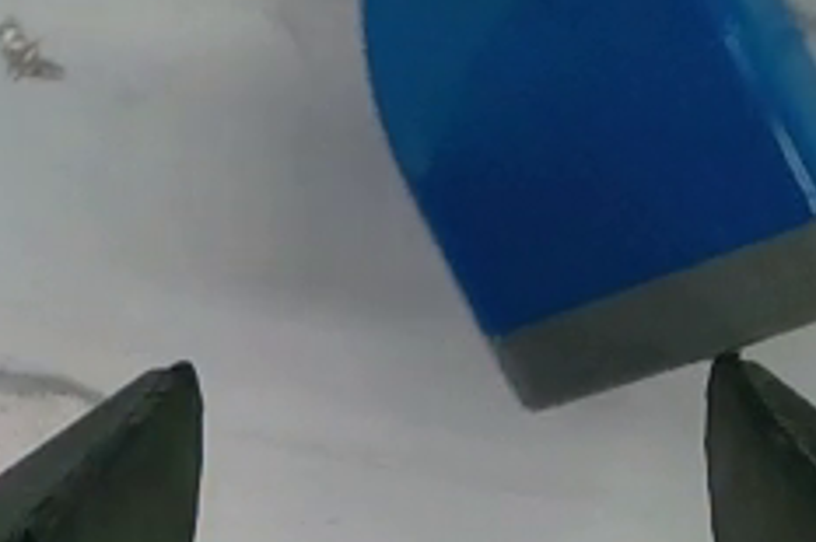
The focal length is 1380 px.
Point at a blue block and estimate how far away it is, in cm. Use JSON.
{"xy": [607, 99], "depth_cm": 13.8}
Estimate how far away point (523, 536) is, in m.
0.187
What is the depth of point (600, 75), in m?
0.138
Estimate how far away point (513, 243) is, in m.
0.147
